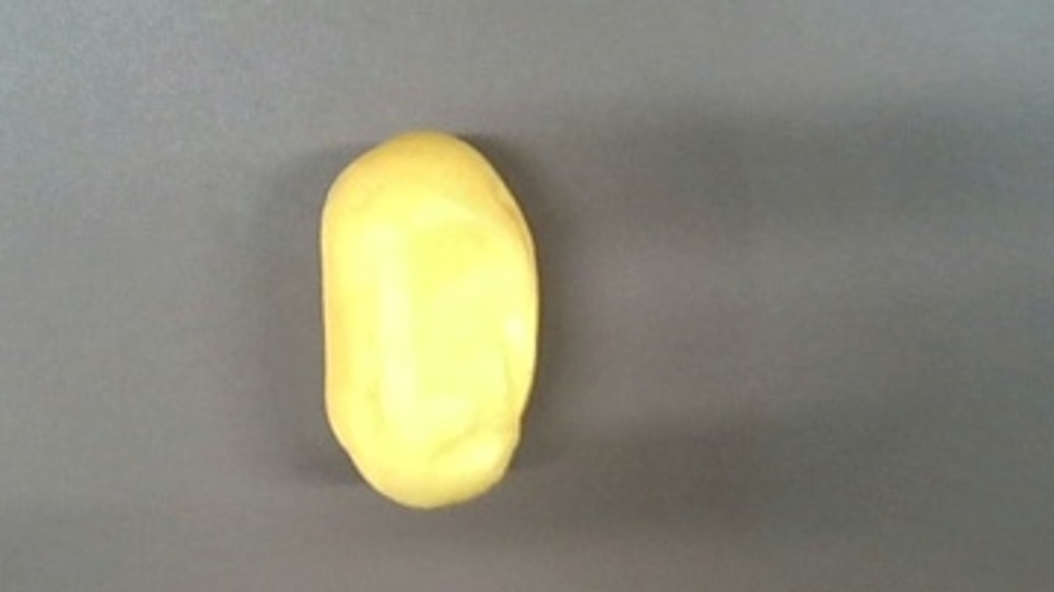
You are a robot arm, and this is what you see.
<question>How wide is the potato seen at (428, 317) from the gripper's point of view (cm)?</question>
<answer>5.3 centimetres</answer>
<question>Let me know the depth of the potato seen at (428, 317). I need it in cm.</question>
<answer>26.7 centimetres</answer>
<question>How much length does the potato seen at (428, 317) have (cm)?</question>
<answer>9.2 centimetres</answer>
